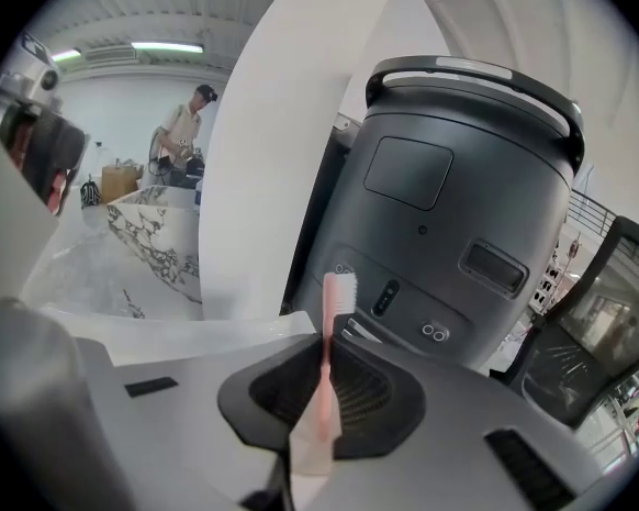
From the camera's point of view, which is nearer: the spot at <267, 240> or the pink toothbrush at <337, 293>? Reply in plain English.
Of the two, the spot at <267, 240> and the pink toothbrush at <337, 293>, the one nearest the camera is the pink toothbrush at <337, 293>.

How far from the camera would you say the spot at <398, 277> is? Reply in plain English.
From the viewpoint of this photo, the spot at <398, 277> is 30.2 centimeters away.

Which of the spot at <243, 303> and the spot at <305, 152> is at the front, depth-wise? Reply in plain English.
Between the spot at <243, 303> and the spot at <305, 152>, the one more in the foreground is the spot at <305, 152>.

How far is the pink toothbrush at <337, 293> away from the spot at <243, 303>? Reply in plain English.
Going straight from the pink toothbrush at <337, 293> to the spot at <243, 303> covers 43.9 centimeters.

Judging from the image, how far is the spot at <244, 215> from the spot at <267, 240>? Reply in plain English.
The actual distance between the spot at <244, 215> and the spot at <267, 240> is close to 8.2 centimeters.

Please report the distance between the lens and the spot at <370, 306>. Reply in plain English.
Along the camera's viewing axis, the spot at <370, 306> is 34.6 centimeters out.

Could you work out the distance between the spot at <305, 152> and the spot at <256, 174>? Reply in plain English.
The distance from the spot at <305, 152> to the spot at <256, 174> is 11.7 centimeters.

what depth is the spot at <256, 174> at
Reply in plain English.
The distance from the camera to the spot at <256, 174> is 31.3 centimeters.

